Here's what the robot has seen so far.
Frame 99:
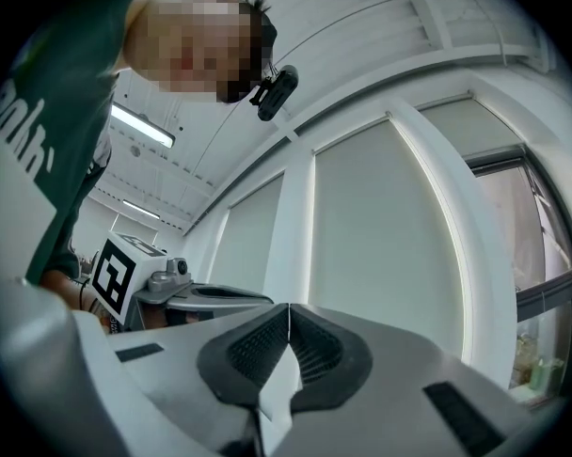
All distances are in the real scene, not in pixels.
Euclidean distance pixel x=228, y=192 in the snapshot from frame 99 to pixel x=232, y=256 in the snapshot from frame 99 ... 119.2 cm
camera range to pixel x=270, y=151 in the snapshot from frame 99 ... 158.8 cm
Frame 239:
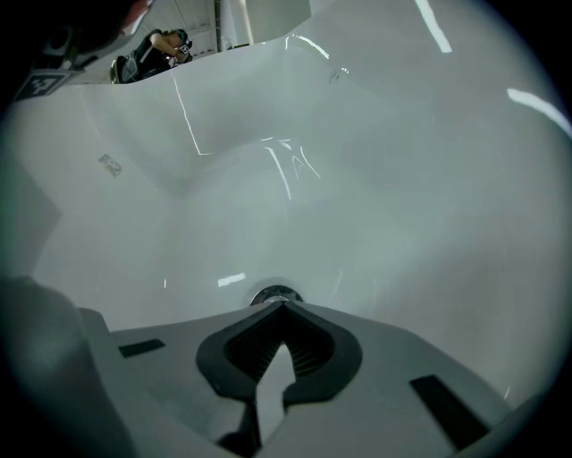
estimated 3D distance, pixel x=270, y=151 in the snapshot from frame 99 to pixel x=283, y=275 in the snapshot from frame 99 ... 145.4 cm
